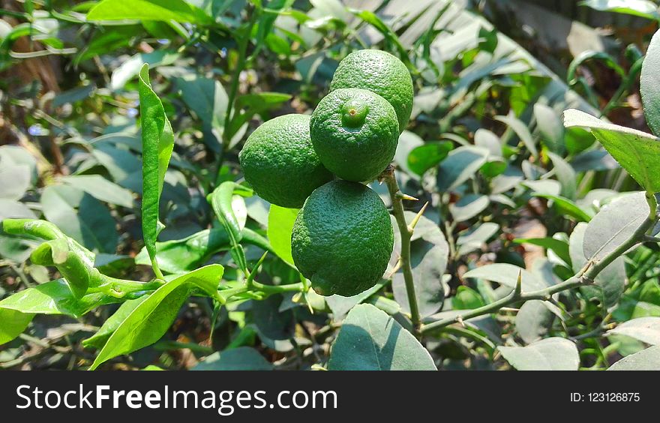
the lime with pointed tip near (342, 238) real width: 0.041 metres
the fruit stem near (404, 243) span across: 0.003 metres
the green leaf near (153, 160) size along longest axis: 0.090 metres
camera range to the lime with pointed tip near (342, 238): 0.287 metres
length of the cluster of green limes near (344, 153): 0.099 metres
longest extent of the fruit stem near (404, 243): 0.077 metres
the green leaf near (153, 160) depth from viewpoint: 0.303 metres
